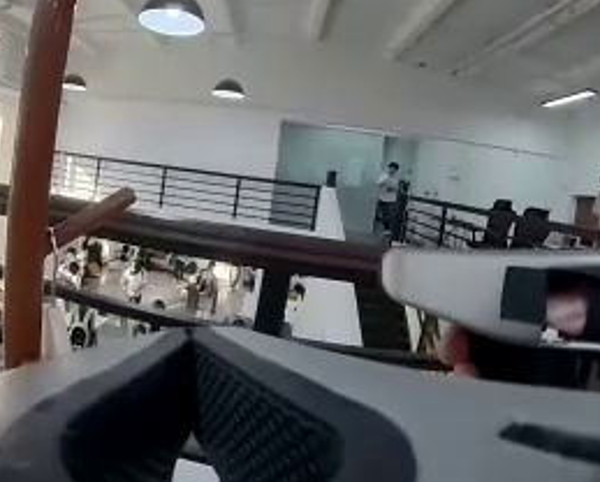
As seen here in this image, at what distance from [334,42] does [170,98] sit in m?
3.181

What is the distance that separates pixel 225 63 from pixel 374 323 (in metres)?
4.832

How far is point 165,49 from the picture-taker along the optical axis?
5427 mm

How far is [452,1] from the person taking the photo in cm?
393.5

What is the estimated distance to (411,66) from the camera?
6.004 meters

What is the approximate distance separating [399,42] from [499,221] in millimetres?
3139

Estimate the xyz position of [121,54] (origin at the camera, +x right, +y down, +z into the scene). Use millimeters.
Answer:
(-3221, -3491, 5339)

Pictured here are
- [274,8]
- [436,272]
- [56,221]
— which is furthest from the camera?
[274,8]

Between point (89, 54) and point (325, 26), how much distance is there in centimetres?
451.6

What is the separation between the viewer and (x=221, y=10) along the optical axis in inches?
175.60

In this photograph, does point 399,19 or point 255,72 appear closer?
point 399,19

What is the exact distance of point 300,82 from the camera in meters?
5.880

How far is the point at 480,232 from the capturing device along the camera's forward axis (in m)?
5.713

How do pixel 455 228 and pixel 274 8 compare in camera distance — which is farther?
pixel 455 228

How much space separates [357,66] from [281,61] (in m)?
1.371

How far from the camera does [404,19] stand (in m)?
4.959

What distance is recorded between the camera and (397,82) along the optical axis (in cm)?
603.1

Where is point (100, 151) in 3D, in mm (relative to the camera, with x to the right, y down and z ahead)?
(-3815, -1655, 5884)

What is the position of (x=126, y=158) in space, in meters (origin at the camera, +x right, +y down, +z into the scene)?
(-3.256, -1.506, 5.963)

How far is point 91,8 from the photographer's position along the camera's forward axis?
3855 millimetres

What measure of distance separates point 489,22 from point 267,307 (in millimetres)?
5538

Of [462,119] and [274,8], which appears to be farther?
[462,119]

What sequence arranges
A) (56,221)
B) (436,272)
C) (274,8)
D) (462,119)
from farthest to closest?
(462,119)
(274,8)
(56,221)
(436,272)
